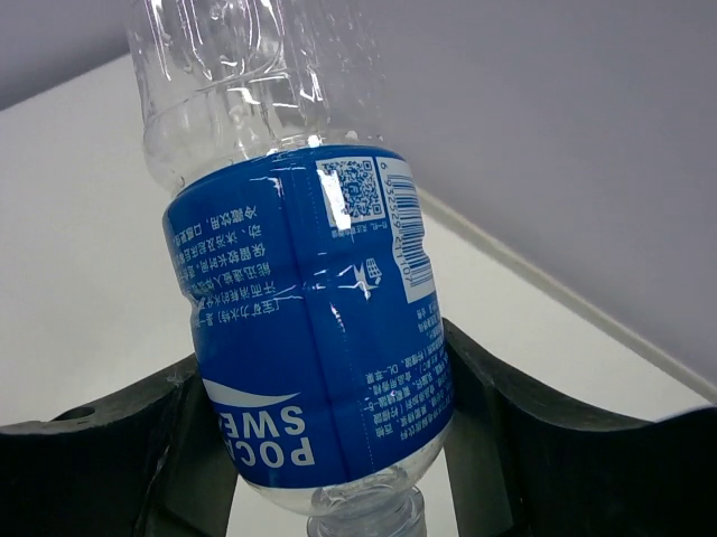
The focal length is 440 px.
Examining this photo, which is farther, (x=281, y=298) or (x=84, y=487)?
(x=281, y=298)

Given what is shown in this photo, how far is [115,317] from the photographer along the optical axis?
436 mm

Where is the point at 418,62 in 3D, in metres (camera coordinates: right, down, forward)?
(0.070, -0.254, 0.532)

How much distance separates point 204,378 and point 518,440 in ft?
0.217

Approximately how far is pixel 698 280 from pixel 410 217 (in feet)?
1.833

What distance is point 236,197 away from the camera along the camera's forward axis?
88 mm

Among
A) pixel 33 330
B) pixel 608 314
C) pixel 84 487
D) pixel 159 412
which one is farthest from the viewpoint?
pixel 608 314

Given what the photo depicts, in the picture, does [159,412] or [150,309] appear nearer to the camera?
[159,412]

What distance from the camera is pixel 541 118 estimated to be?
1.618 feet

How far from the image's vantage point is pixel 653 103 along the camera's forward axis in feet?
1.390

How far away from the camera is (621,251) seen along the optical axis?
0.543 meters

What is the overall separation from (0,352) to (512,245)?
59.9 cm

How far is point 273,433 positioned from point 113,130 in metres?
0.602

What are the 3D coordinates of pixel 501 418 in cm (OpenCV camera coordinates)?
(2.5, 2.6, 7.7)

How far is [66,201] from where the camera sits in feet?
1.613

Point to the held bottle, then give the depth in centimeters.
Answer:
(315, 336), 8.7 centimeters

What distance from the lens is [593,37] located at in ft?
1.367

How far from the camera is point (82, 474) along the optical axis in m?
0.055
